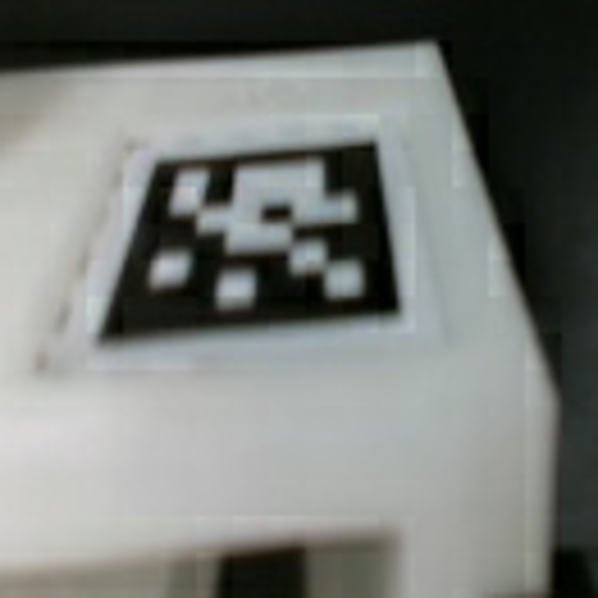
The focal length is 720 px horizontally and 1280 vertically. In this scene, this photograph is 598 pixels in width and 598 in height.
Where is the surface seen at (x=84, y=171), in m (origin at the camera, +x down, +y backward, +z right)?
(-0.008, -0.076, -0.022)

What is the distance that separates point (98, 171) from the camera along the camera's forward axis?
0.076 meters

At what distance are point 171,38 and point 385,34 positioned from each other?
2.5cm

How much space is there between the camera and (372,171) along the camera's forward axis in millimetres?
72

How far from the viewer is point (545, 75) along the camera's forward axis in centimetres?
8.3

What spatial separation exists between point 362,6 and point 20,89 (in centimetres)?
3.9

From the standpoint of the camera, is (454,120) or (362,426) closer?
(362,426)

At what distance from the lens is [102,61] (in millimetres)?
85

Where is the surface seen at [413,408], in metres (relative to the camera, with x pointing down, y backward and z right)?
(0.004, -0.048, 0.008)

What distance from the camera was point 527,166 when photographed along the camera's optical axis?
86 mm

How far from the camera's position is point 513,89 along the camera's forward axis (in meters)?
0.084

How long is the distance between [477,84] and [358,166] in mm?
20

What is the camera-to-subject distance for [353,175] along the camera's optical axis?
0.235 feet

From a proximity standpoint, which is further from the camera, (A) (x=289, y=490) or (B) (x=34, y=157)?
(B) (x=34, y=157)

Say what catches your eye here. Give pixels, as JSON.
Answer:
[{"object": "tag", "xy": [257, 239]}]

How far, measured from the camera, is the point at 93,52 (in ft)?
0.276

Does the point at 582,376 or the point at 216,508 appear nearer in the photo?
the point at 216,508
